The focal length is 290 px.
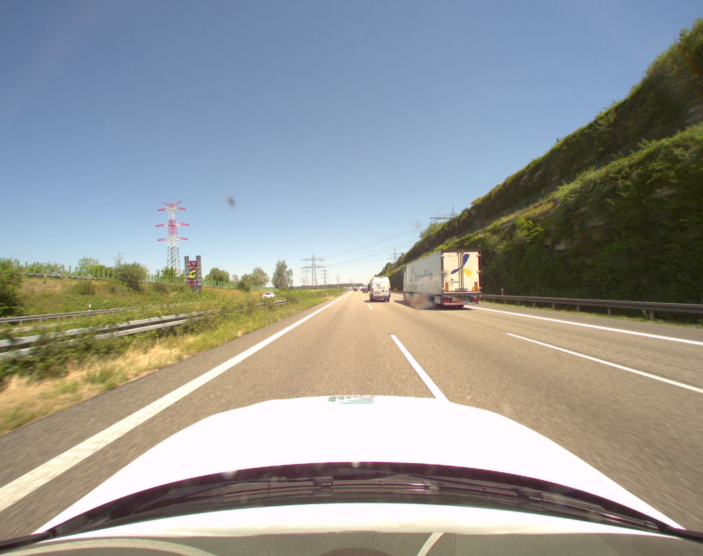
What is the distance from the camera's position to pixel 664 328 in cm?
989

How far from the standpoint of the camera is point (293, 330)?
1049 cm

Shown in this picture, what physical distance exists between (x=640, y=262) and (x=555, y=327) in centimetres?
994

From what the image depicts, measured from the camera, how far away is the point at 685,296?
12.8 meters

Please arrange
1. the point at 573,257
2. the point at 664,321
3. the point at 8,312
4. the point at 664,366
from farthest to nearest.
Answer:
the point at 8,312 > the point at 573,257 > the point at 664,321 > the point at 664,366

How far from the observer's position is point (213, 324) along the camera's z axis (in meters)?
10.4

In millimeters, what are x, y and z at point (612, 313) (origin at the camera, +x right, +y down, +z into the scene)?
(12811, 1768, 14358)

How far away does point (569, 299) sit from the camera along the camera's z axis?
16.7 m

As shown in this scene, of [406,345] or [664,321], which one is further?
[664,321]

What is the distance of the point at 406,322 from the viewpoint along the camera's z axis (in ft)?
41.1

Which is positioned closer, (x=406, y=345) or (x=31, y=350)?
(x=31, y=350)

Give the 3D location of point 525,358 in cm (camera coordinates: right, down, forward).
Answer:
(360, 165, 599)

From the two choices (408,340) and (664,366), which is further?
(408,340)

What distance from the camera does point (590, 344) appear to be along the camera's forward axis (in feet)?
24.5

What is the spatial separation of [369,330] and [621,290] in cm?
1468

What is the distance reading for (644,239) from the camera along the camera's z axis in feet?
51.4

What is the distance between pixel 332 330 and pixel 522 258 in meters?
23.6

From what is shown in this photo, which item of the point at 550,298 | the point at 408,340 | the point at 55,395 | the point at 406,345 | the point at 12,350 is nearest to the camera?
the point at 55,395

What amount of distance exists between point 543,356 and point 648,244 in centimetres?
1514

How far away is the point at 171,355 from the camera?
645 centimetres

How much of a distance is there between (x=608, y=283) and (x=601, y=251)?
8.86 ft

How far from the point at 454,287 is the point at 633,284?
917 cm

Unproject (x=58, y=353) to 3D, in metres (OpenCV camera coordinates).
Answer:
(-5.28, 1.35, 5.09)
